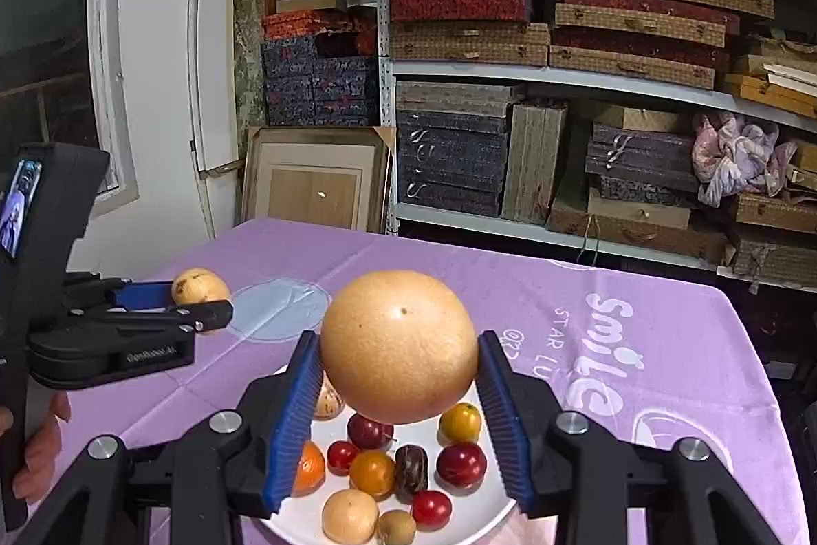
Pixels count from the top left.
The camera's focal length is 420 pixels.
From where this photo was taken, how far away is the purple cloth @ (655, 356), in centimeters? 44.0cm.
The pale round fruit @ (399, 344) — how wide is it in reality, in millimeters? 42mm.
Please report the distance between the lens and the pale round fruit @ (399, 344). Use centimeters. 10.6cm.
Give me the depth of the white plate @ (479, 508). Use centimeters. 27.3cm.
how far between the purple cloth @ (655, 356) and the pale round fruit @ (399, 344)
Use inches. 18.8in.
